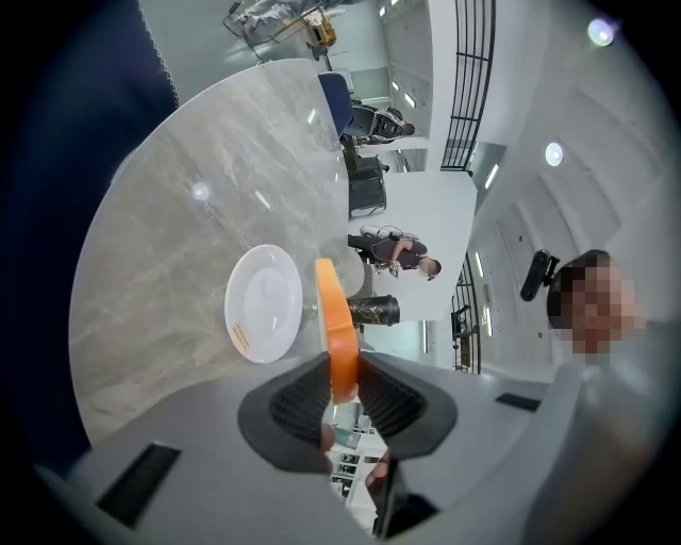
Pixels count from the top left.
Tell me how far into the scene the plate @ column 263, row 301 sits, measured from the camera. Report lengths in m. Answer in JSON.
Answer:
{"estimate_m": 0.190}
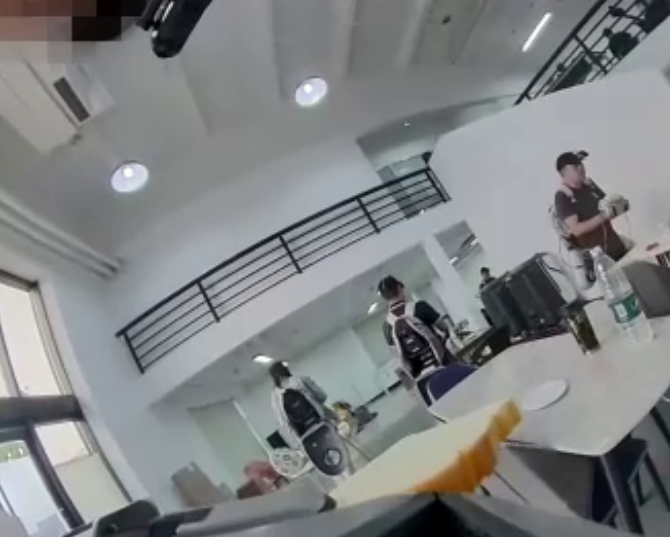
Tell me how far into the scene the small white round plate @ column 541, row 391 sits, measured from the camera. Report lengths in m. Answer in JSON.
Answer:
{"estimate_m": 0.759}
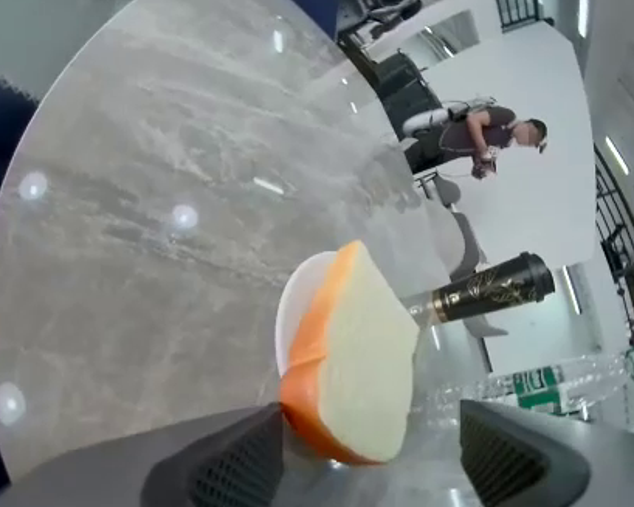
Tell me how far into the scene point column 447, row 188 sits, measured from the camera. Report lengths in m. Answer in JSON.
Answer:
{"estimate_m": 2.762}
